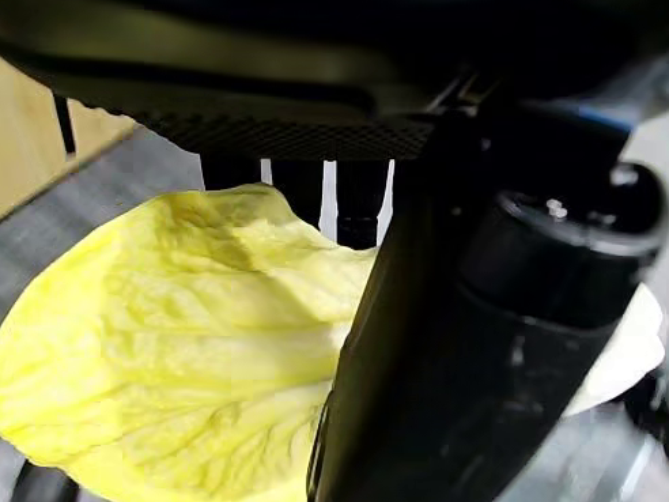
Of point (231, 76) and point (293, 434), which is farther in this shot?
point (293, 434)

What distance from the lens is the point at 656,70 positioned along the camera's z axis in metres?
0.051

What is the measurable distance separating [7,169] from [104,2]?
0.591 m

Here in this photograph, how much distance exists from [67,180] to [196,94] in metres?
0.739

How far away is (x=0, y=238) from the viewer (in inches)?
23.71

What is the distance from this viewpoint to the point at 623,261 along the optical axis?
0.148ft

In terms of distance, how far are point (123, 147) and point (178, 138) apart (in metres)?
0.740

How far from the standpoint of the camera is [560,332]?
0.161ft

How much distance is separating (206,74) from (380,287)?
0.038 meters

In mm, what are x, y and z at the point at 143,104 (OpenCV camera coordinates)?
(-28, -21, 62)

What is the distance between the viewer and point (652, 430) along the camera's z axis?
215 mm

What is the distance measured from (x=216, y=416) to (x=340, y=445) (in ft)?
0.128

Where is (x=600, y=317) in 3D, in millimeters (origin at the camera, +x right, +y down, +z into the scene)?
(31, 8, 48)

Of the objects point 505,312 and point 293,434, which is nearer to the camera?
point 505,312

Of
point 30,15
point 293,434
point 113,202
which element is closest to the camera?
point 30,15

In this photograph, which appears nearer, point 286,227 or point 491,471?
point 491,471

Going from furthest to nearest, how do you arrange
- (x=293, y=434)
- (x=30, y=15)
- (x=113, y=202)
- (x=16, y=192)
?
(x=113, y=202) → (x=16, y=192) → (x=293, y=434) → (x=30, y=15)

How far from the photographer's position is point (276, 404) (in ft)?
0.324

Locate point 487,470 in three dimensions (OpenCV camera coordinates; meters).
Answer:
(0.023, 0.033, 0.061)

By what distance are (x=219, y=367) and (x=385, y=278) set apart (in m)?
0.055

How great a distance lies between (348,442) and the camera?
0.229 ft

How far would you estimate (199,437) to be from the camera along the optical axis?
99mm

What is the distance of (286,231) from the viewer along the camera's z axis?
11.4 cm
